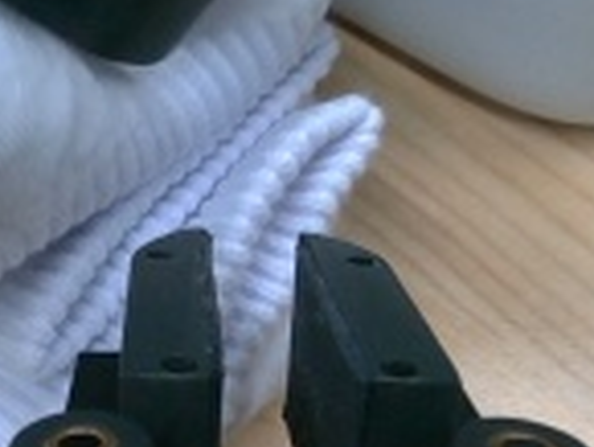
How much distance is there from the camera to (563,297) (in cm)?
14.5

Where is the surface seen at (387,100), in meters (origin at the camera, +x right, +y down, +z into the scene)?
(0.016, -0.022, 0.167)

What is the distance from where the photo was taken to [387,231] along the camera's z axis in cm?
15.2

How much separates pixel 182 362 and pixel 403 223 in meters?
0.083

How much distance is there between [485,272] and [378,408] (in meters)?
0.077

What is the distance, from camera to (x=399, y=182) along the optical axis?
157 millimetres

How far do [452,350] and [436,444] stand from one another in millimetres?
66

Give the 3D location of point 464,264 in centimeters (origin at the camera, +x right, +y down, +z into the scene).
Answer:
(2.7, 0.7, 14.9)

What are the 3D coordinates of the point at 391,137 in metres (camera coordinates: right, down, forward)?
(0.016, -0.015, 0.163)

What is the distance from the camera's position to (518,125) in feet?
0.539

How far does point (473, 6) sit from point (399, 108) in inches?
0.98

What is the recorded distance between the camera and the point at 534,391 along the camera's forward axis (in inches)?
5.39

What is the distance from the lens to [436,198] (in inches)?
6.13

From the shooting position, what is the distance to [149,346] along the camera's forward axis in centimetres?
7.7

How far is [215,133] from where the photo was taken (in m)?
0.119

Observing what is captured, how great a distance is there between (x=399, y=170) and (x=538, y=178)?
23 mm

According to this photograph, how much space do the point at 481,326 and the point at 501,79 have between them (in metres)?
0.043

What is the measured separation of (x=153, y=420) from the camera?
73mm
